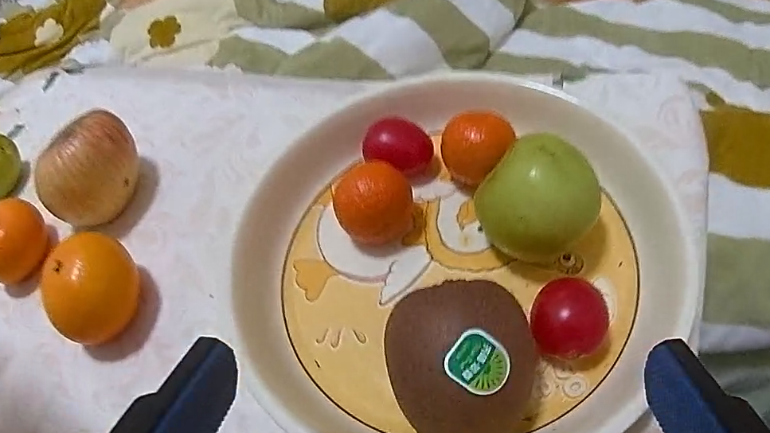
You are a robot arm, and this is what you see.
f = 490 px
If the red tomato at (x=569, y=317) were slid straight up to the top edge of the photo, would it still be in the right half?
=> yes
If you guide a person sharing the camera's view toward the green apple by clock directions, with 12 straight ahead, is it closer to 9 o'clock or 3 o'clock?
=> 3 o'clock
